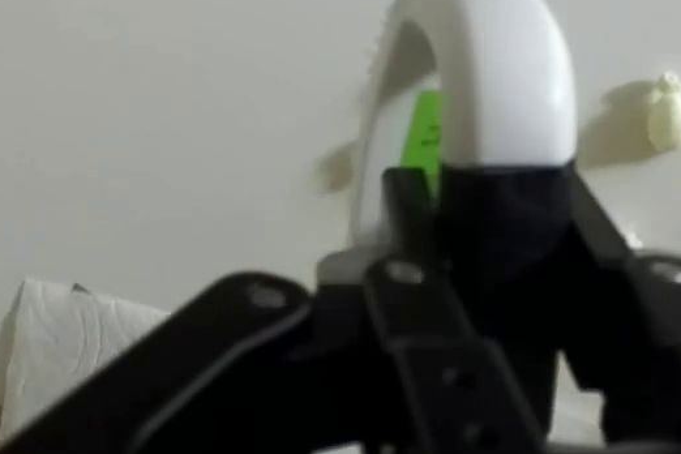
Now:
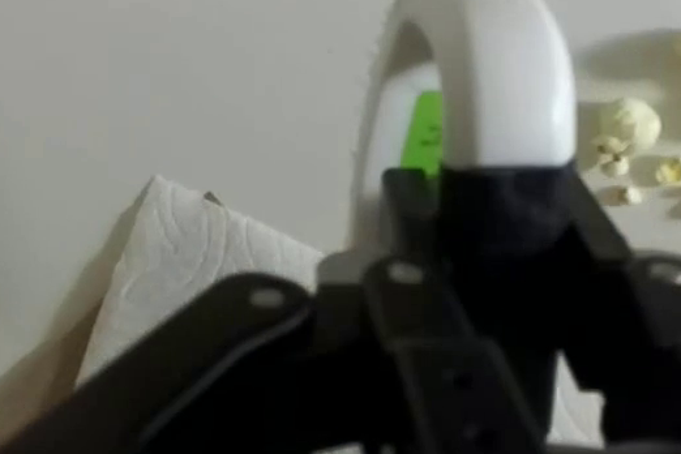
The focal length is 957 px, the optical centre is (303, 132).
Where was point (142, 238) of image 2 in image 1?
[25, 337]
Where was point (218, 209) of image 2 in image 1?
[87, 297]
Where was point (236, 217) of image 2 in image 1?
[106, 301]
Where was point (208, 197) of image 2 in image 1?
[76, 288]
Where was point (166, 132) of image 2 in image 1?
[25, 239]
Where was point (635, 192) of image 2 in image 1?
hidden
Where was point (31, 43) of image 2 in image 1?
out of view
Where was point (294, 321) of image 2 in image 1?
on the gripper
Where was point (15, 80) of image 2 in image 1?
out of view
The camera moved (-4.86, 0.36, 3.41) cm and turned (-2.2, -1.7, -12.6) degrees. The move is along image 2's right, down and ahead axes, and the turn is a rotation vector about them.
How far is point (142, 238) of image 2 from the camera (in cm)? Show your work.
In image 1: (25, 337)
Lens distortion: small
Corrected for the turn = (25, 337) rotated by (2.2, 1.7, 12.6) degrees = (24, 236)
Parallax in x = 24 - 142 = -118 px
Pixels from centre = 24 - 303 = -279 px
Depth = (focal length * move right - pixels from centre * move ahead) / parallax = (957 * (-4.86) - (-279) * 3.41) / (-118) = (-4651.02 - (-951.39)) / (-118) = -3699.63 / (-118) = 31.4 cm
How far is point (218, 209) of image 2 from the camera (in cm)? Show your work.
In image 1: (87, 297)
Lens distortion: small
Corrected for the turn = (87, 297) rotated by (2.2, 1.7, 12.6) degrees = (91, 211)
Parallax in x = 91 - 218 = -127 px
Pixels from centre = 91 - 303 = -212 px
Depth = (focal length * move right - pixels from centre * move ahead) / parallax = (957 * (-4.86) - (-212) * 3.41) / (-127) = (-4651.02 - (-722.92)) / (-127) = -3928.1 / (-127) = 30.9 cm
